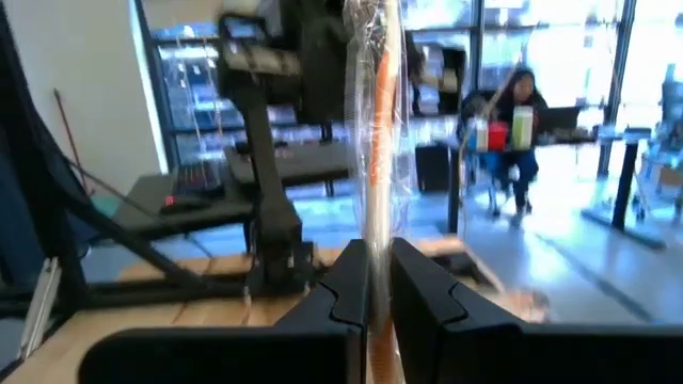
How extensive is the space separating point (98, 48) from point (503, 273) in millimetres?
3780

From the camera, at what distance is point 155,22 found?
314.9 cm

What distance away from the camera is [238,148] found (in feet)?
3.992

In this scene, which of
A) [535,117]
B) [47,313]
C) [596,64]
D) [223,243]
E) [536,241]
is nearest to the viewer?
[47,313]

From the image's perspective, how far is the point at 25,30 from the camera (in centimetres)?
290.1

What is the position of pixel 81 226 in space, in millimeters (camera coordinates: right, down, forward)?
(-447, 58, 574)

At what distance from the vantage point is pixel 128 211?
2.945ft

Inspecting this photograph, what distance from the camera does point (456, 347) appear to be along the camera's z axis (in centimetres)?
5.3

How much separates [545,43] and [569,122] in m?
1.516

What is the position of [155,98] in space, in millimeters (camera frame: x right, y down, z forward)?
(-1850, -891, 3292)

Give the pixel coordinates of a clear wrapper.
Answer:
[377, 139]

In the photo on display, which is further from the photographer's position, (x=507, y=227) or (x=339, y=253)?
(x=507, y=227)

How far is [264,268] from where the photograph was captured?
0.641 meters

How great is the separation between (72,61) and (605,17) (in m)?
5.049

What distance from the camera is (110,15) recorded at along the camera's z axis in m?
2.988

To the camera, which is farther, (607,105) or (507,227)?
(607,105)

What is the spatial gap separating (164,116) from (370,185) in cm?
379.5

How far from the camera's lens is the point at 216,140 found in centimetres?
349.0
